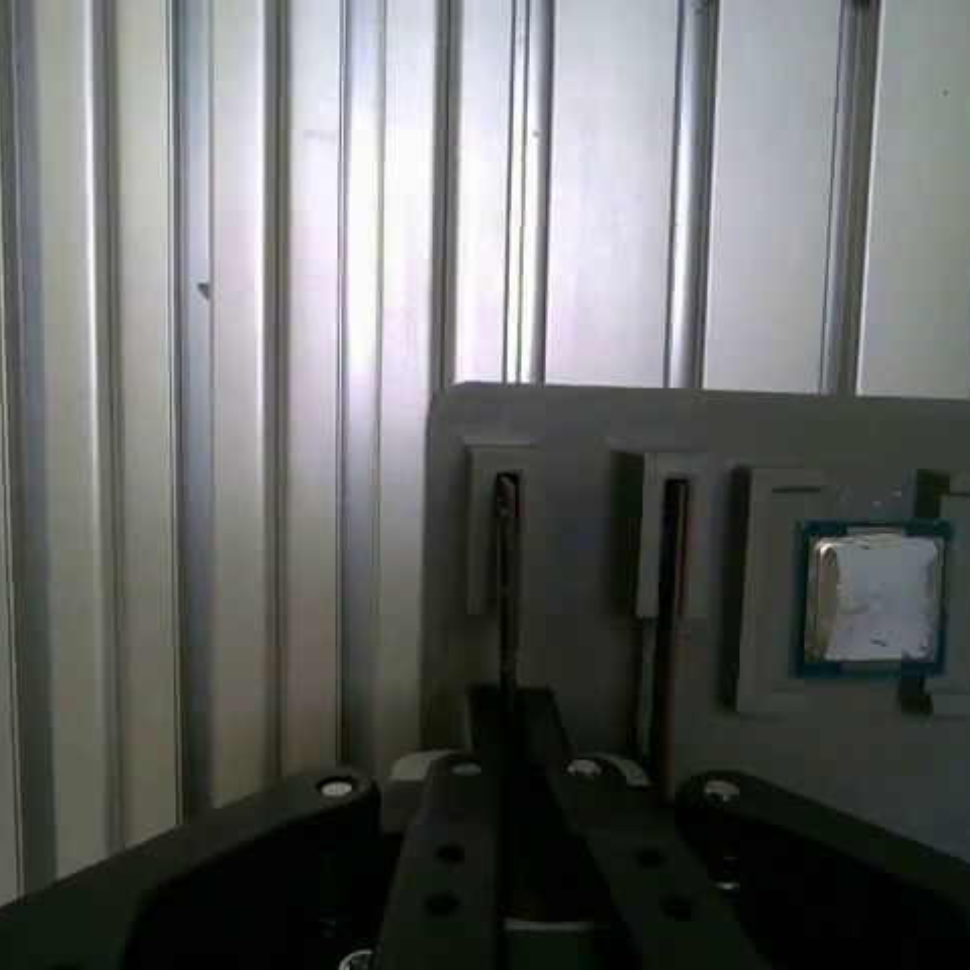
With the gripper opened to 1.5 cm, will the square silver chip fit between the fingers? Answer: no
What distance separates the square silver chip from the camera in cm? Use a full sentence. Answer: The distance from the camera to the square silver chip comes out to 18.0 cm.
